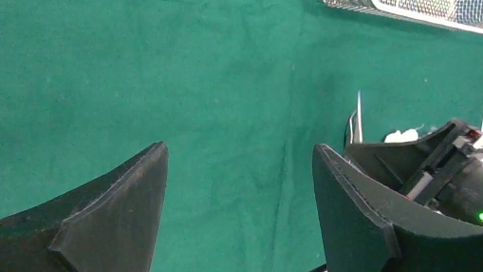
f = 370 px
Question: If I'm looking through this camera, how far away is the cloth at <134, 9>?
Answer: 25.8cm

Question: Tell me which way, left or right, the TCP should go for the cloth at <134, 9>.
Answer: left

